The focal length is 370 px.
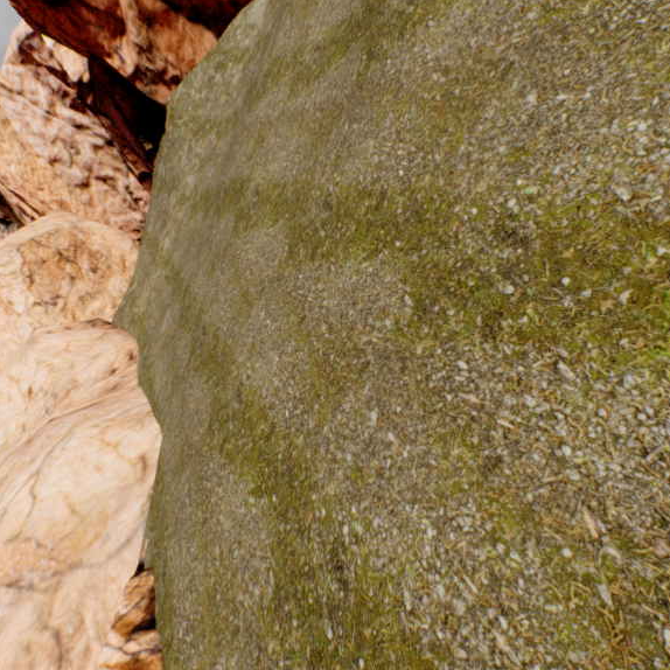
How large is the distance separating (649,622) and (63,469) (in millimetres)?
11169

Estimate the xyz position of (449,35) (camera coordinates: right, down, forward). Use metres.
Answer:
(1.30, -3.39, 4.13)

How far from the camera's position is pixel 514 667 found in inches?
84.6

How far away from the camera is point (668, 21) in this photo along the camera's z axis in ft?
8.31

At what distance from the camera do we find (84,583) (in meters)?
7.43

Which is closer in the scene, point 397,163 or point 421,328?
point 421,328

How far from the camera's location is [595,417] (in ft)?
7.33

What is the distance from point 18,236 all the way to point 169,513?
2942 centimetres

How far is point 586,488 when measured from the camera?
2.17m

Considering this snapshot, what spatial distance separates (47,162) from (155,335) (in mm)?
53930

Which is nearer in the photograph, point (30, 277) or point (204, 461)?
point (204, 461)

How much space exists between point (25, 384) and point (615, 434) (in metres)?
18.8

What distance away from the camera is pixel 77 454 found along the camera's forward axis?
947cm

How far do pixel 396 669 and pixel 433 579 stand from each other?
0.65 meters

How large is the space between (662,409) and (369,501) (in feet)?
6.98

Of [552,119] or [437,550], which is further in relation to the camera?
[552,119]

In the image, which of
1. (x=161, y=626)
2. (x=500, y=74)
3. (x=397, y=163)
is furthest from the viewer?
(x=161, y=626)

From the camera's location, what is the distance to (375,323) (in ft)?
12.5

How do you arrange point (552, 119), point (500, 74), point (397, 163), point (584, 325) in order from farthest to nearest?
point (397, 163), point (500, 74), point (552, 119), point (584, 325)

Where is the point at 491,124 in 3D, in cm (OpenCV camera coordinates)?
(146, -196, 342)

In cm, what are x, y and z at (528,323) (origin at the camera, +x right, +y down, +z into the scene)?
(138, -8, 267)

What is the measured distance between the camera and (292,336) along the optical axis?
5.01m

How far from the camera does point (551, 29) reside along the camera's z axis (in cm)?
319
